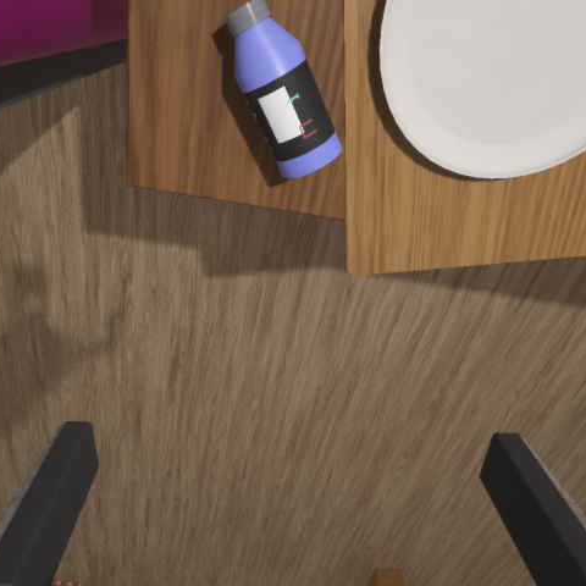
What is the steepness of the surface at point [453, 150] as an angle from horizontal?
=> 21°
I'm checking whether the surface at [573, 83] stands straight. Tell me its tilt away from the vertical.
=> 90°
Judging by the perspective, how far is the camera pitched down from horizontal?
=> 58°
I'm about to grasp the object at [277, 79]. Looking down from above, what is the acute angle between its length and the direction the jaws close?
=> 62°
